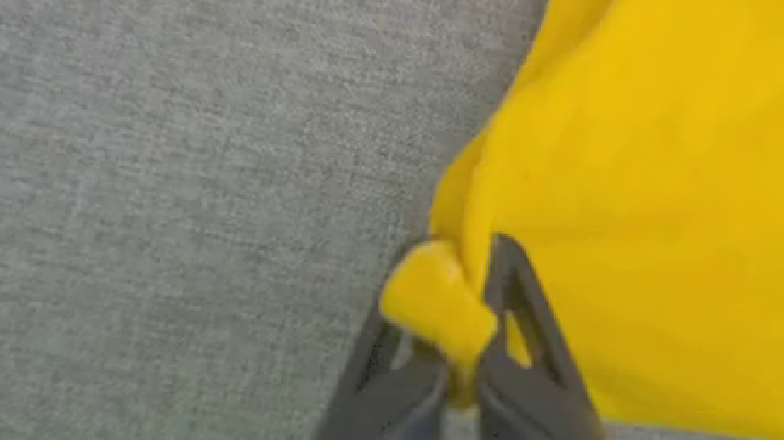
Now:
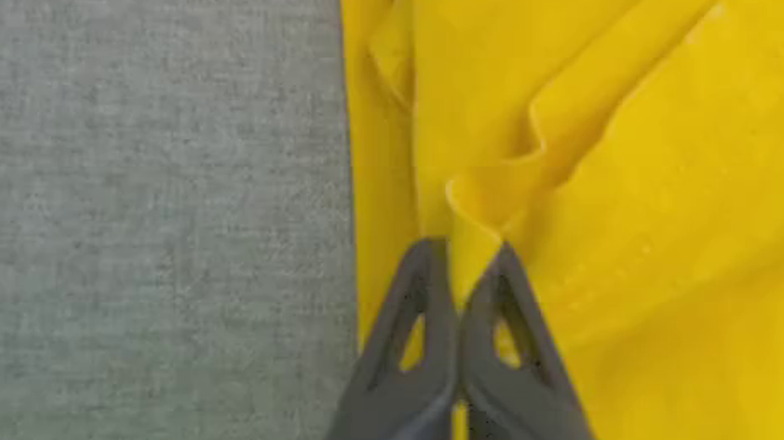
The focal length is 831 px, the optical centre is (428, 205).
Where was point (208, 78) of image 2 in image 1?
out of view
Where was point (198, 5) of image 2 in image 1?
out of view
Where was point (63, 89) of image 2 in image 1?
out of view
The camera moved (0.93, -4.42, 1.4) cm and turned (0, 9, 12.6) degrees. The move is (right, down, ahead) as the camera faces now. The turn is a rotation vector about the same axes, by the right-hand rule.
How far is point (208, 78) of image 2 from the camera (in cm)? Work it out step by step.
In image 1: out of view, so can't triangulate
Depth: about 14.1 cm
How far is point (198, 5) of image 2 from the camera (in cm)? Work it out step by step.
In image 1: out of view, so can't triangulate
Depth: about 14.5 cm
